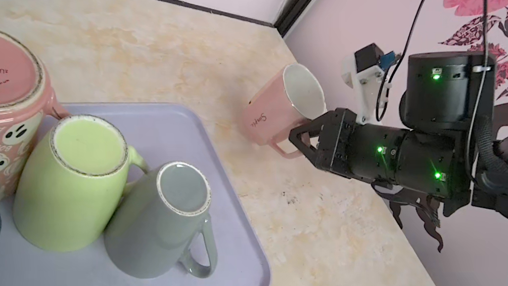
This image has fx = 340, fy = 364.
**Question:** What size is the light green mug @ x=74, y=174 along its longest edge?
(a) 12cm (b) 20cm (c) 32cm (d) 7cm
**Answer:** (a)

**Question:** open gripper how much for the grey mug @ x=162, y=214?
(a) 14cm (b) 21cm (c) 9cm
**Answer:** (c)

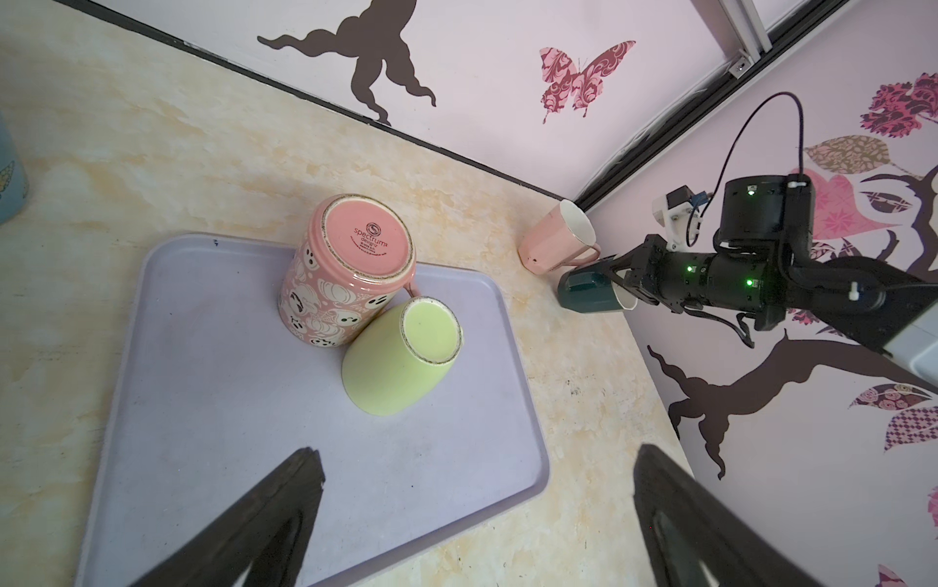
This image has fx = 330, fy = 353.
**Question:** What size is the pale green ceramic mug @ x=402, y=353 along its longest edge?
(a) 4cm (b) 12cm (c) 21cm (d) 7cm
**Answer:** (b)

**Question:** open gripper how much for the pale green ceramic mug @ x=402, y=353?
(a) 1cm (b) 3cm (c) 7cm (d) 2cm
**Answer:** (c)

